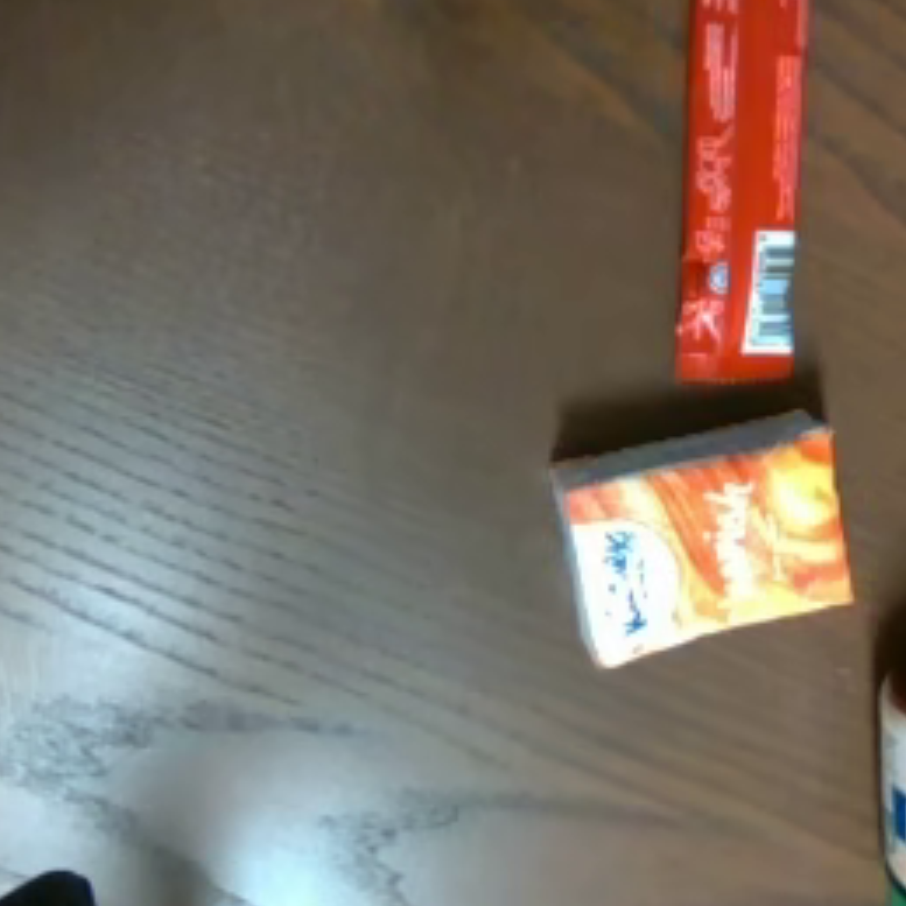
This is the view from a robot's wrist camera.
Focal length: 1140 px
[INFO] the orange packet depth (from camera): 29.3 centimeters.
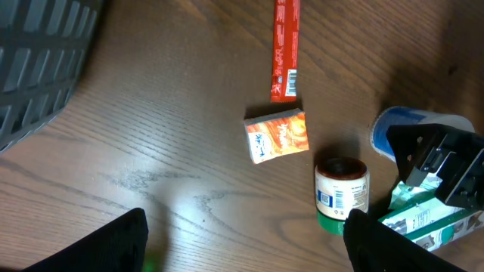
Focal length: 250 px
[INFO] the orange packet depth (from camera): 29.3 centimeters.
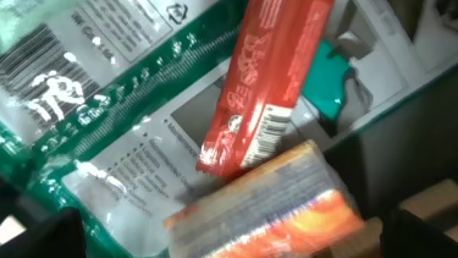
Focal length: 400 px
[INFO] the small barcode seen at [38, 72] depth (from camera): 15.9 centimeters.
